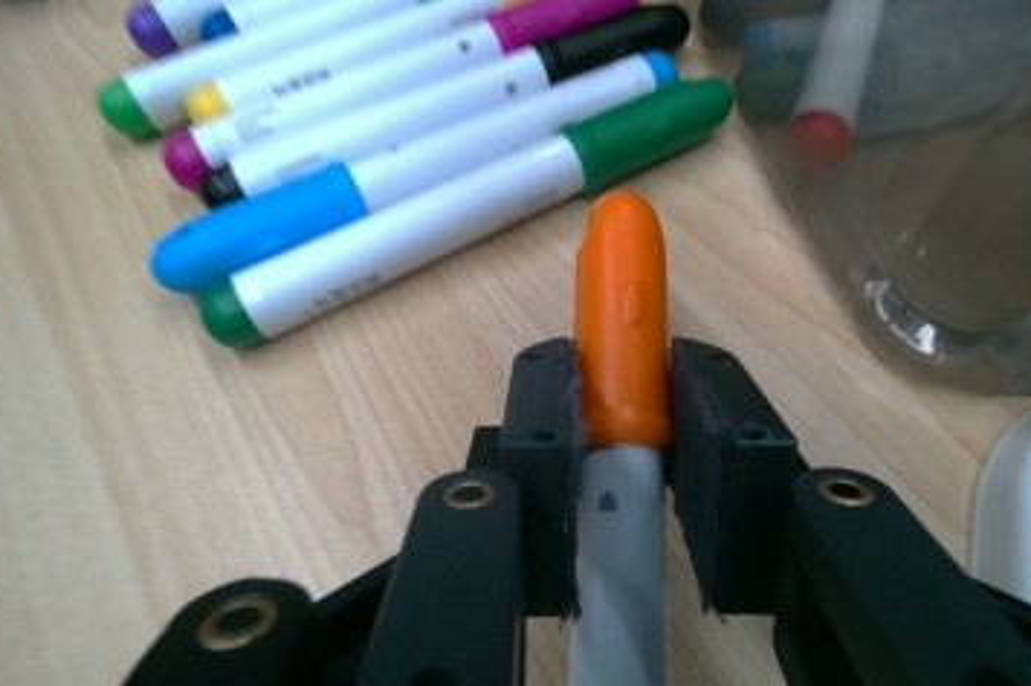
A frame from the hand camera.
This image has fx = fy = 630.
<question>The orange marker less wide than 0.04 meters? Format: JSON</question>
<answer>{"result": true}</answer>
